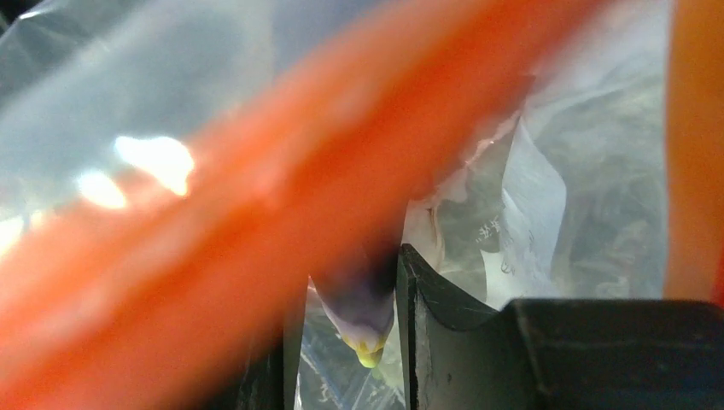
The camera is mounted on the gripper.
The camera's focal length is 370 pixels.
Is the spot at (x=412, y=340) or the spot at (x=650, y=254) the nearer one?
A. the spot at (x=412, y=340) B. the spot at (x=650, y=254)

A

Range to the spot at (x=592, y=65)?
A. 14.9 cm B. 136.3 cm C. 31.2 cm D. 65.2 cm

A

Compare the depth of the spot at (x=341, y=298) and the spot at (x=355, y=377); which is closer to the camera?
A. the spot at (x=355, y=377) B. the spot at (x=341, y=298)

B

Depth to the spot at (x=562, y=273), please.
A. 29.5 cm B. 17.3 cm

B

